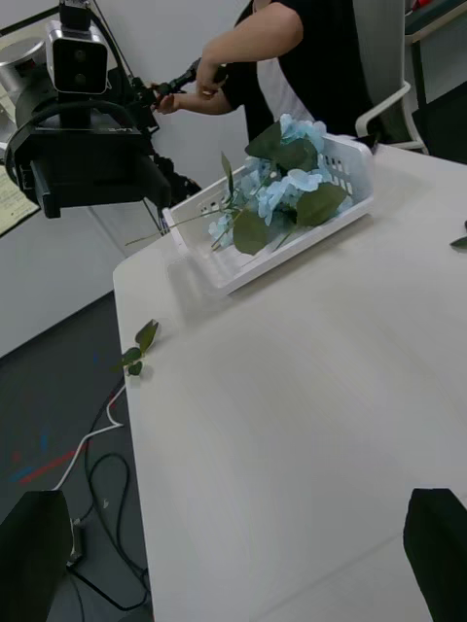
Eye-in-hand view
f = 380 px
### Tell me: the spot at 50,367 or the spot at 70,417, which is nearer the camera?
the spot at 70,417

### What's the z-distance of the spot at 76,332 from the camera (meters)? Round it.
2.5 m

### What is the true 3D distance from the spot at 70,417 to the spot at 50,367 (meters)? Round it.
0.6 m

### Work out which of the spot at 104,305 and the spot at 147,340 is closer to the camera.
the spot at 147,340

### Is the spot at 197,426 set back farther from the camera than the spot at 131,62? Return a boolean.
false

